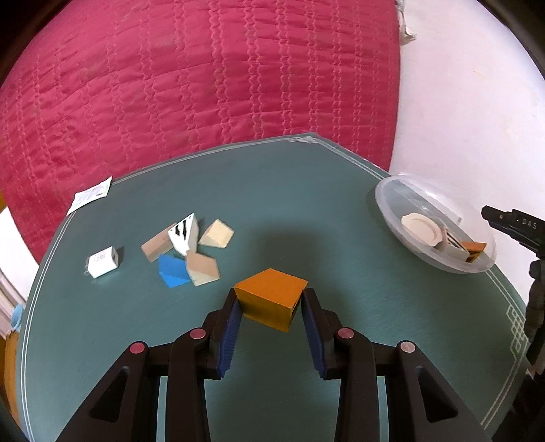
Of the blue block at (173, 270) and the red quilted cover, the more distant from the viewpoint is the red quilted cover.
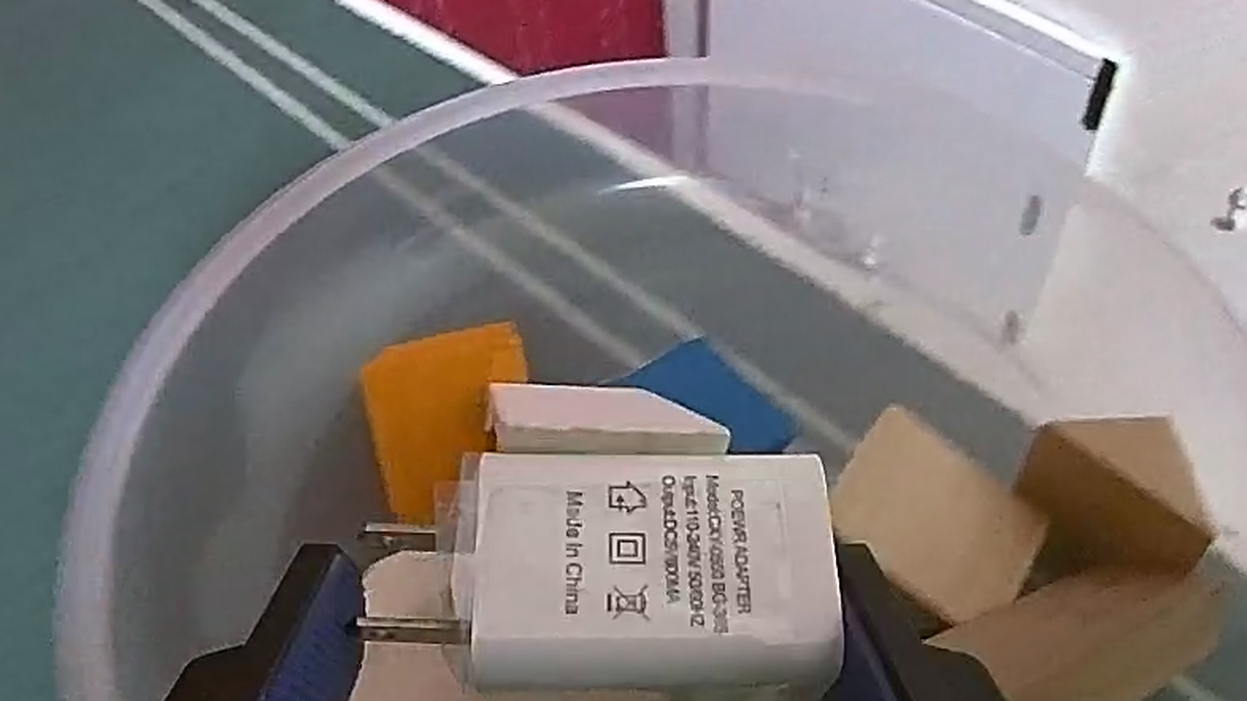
Of the orange block at (422, 392) and the white power adapter, the more distant from the viewpoint is the orange block.
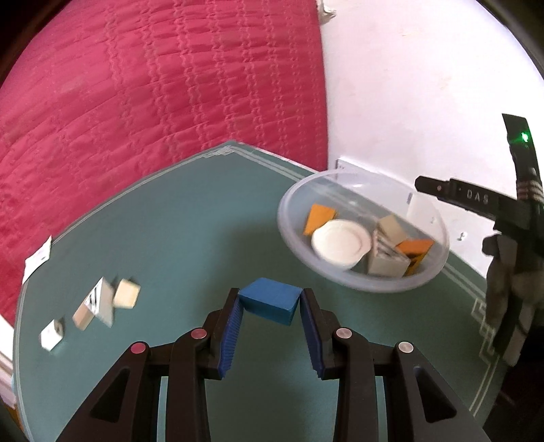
Of the red quilted bedspread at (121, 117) and the small blue block, the more distant from the viewpoint is the red quilted bedspread.
